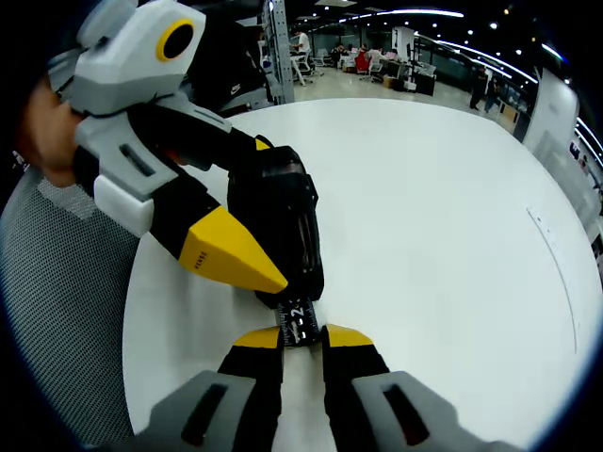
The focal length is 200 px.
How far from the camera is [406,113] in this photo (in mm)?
360

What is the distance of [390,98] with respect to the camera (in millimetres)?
2698

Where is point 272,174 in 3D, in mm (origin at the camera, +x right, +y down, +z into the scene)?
(-16, -29, 94)

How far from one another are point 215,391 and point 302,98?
3.436 m

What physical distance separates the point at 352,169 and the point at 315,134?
11.2 cm

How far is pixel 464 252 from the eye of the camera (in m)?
0.147

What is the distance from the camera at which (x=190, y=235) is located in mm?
65

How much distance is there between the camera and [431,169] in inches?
8.82

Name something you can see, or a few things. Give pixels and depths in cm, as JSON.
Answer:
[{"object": "blade", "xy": [297, 324], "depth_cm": 11.3}]

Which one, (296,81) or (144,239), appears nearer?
(144,239)

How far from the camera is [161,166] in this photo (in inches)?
2.66

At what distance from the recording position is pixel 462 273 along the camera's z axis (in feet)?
0.443

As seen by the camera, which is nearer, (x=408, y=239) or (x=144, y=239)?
(x=408, y=239)

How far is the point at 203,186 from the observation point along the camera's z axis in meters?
0.079

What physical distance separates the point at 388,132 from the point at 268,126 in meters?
0.215

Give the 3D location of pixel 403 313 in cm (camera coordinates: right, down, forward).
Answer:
(7.2, 5.9, 12.5)

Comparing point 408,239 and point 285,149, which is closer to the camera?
point 285,149

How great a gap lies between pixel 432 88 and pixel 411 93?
0.799 metres
